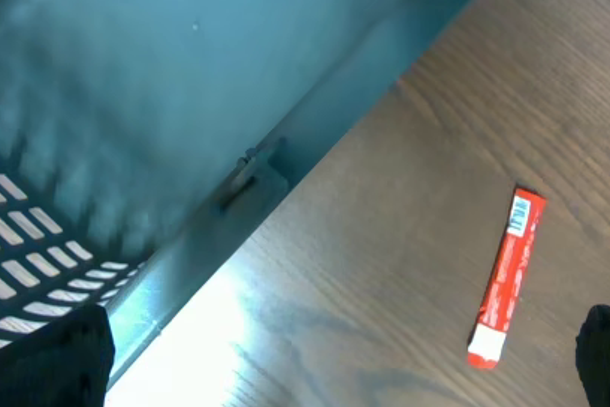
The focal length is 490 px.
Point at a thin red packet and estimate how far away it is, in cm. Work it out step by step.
Location: (497, 308)
Edge pixels: (479, 366), (532, 193)
Span in pixels = √((532 - 479)² + (366 - 193)²) = 181 px
Actual span ≈ 15.9 cm
Distance from the camera = focal length × actual span / span in pixels = 490 × 15.9 / 181 = 43.0 cm
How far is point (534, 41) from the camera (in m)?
0.452
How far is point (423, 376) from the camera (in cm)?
41.7
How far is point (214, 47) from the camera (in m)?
0.415
